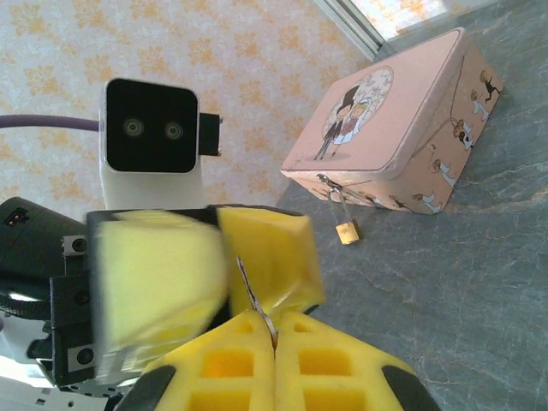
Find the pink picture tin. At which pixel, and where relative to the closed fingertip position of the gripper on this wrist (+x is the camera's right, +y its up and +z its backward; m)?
(394, 128), offset (0.116, 0.109, -0.240)

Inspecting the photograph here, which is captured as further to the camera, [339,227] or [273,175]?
[273,175]

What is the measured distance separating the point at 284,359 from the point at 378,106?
1.198 ft

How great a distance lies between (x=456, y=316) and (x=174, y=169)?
25.0 centimetres

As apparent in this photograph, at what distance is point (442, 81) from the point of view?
0.322 meters

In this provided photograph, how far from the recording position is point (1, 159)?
1.892 feet

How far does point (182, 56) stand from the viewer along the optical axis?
641 millimetres

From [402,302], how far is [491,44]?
1.137 ft

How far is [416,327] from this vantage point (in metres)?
0.295

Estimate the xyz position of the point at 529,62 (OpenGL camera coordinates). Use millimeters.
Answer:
(270, 150, -355)

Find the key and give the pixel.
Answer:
[257, 305]

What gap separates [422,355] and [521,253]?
11.3 centimetres

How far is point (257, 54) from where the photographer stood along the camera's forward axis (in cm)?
68.6

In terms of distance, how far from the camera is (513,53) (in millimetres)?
381

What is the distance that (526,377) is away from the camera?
216mm

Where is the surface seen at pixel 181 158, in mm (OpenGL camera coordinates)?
(-48, 22, -168)

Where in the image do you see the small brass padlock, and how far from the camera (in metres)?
(347, 232), 0.419 metres

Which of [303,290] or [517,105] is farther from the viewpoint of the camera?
[517,105]

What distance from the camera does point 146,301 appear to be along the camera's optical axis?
82mm

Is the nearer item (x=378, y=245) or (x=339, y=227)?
(x=378, y=245)
